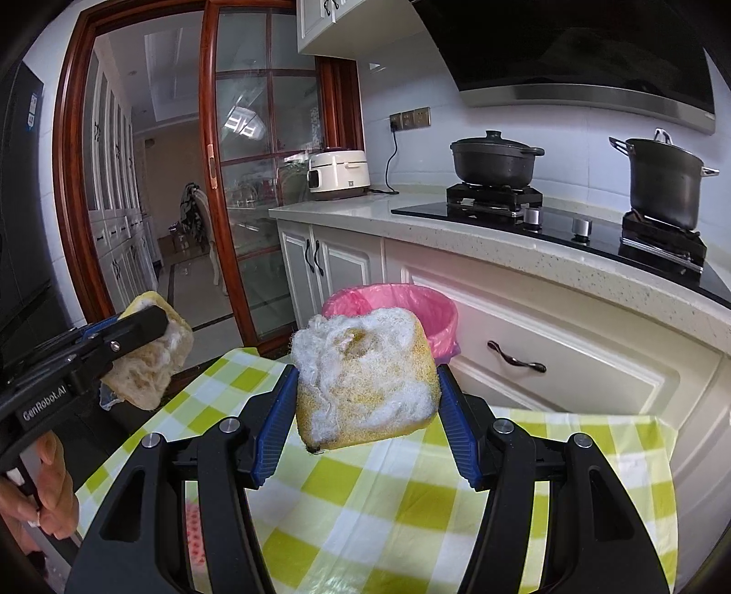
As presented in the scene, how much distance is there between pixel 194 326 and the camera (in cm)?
193.2

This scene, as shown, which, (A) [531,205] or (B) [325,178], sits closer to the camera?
(A) [531,205]

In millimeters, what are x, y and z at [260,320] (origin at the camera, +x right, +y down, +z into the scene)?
(-611, 104, 1524)

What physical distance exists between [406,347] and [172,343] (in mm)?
135

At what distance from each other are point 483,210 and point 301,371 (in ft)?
2.11

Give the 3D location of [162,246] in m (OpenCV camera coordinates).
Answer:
(-3.813, -1.045, 4.152)

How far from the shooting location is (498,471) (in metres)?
0.06

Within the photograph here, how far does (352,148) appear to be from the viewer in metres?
1.41

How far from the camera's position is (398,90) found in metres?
1.07

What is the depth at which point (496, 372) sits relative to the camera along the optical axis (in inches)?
20.12

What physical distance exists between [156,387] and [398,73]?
4.872 feet

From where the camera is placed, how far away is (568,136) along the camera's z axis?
0.62m

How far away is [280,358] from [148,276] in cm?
216.9

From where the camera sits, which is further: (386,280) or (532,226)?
(386,280)

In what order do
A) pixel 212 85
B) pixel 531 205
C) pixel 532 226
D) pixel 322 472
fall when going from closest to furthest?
1. pixel 322 472
2. pixel 532 226
3. pixel 531 205
4. pixel 212 85

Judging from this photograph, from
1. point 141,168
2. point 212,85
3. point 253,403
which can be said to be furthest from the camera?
point 141,168

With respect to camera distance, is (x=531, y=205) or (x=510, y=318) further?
(x=531, y=205)

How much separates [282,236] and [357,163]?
47.5 cm

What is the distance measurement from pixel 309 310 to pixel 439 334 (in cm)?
91.5

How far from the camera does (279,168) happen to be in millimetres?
1326

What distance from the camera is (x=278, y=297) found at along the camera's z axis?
156.9 centimetres

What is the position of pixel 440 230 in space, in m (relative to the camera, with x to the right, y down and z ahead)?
(0.131, -0.130, 0.485)

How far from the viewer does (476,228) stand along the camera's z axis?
47.6cm
